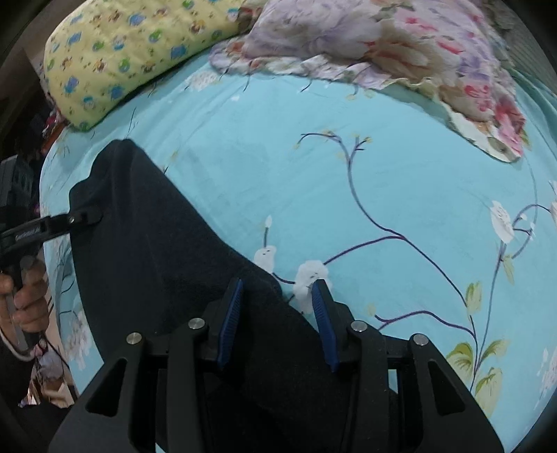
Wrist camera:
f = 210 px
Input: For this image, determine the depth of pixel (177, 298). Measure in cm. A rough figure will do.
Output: Maybe 12 cm.
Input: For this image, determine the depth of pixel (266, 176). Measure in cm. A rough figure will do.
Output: Maybe 16 cm.
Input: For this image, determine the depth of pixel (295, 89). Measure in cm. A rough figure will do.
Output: Maybe 20 cm.
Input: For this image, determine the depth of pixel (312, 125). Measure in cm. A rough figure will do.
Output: Maybe 17 cm.
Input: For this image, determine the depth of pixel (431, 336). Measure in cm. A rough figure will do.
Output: Maybe 9 cm.
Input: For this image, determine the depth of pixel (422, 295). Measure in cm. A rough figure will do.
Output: Maybe 10 cm.
